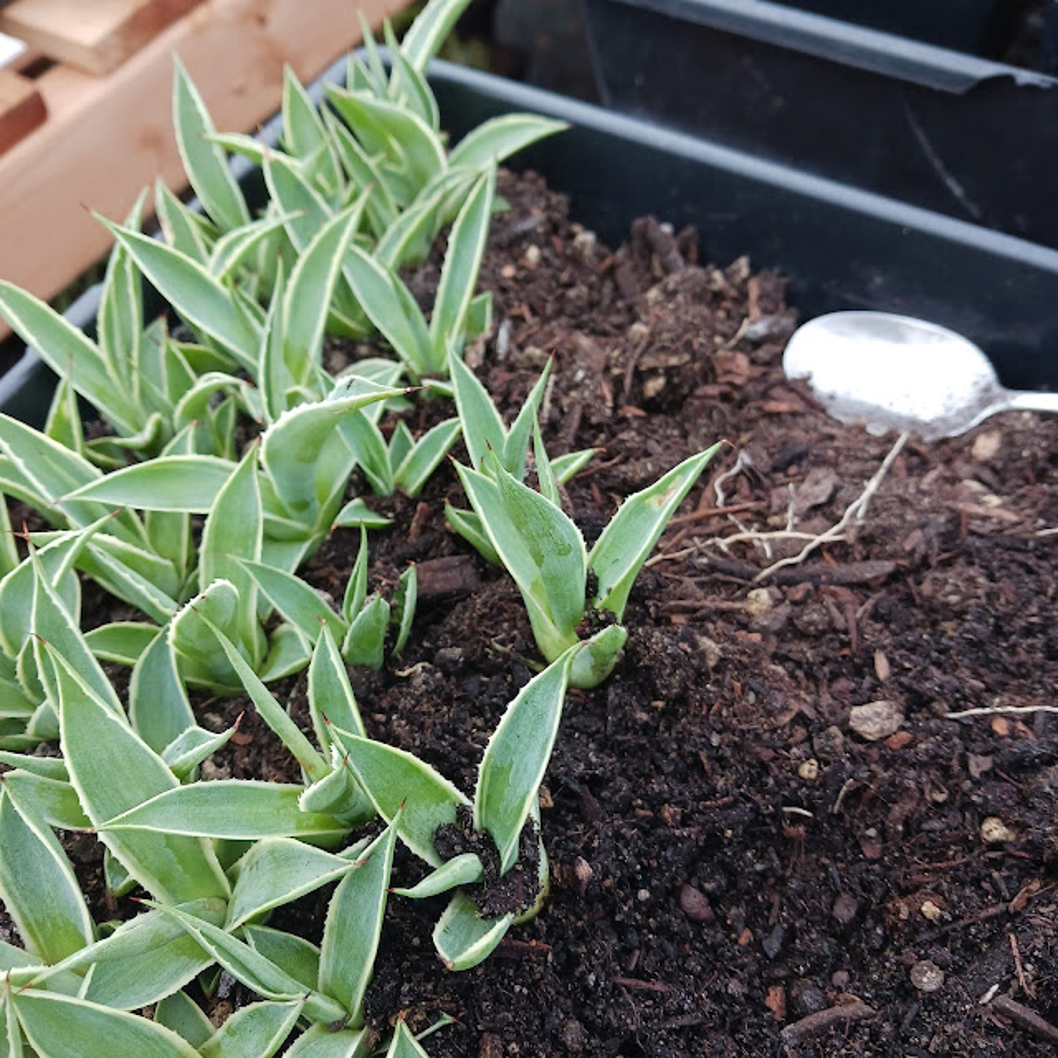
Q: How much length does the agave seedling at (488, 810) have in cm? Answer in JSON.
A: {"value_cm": 6.5}
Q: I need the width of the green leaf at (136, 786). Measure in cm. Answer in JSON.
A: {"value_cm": 1.7}
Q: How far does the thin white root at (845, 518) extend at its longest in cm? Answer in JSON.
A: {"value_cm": 5.4}
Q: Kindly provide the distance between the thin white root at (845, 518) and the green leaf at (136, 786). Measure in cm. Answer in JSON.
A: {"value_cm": 18.8}
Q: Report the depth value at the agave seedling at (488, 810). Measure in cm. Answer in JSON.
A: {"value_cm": 31.4}
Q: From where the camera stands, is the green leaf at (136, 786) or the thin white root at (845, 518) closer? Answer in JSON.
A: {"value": "green leaf"}
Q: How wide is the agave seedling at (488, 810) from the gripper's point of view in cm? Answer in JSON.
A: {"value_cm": 4.1}
